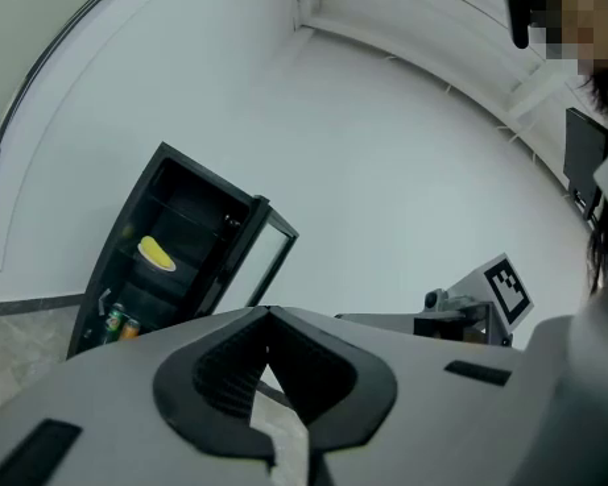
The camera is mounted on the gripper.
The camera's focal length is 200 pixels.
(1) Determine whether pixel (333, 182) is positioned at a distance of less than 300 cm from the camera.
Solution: Yes
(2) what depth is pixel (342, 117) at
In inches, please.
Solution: About 51.6 in from the camera.
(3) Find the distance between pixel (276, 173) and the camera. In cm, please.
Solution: 129.1 cm or so.
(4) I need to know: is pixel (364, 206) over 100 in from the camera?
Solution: No
